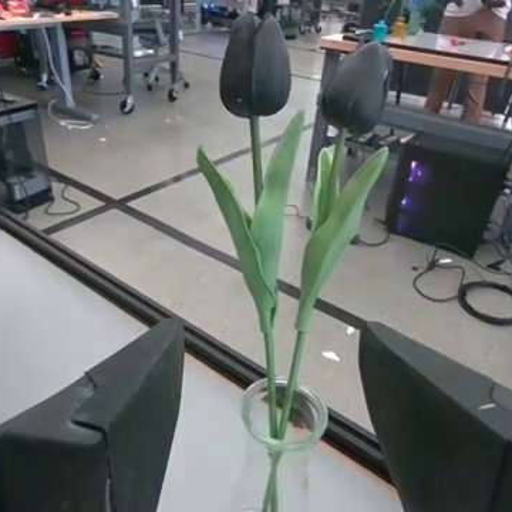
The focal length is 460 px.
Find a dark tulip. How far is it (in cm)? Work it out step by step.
Location: (256, 61)
Endpoints: (222, 65), (289, 65)
Size in pixels = 289 − 222 = 67 px
Actual size ≈ 3.1 cm
Distance = focal length × actual size / size in pixels = 460 × 3.1 / 67 = 21.3 cm
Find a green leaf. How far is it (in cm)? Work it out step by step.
Location: (326, 243)
Endpoints: (298, 303), (373, 156)
Size in pixels = √((373 − 298)² + (303 − 156)²) = 165 px
Actual size ≈ 8.6 cm
Distance = focal length × actual size / size in pixels = 460 × 8.6 / 165 = 24.0 cm
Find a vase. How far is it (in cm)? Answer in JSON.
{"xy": [273, 481], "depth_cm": 25.8}
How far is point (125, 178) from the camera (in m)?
2.739
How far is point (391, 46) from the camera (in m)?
2.223
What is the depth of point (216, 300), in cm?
183.2
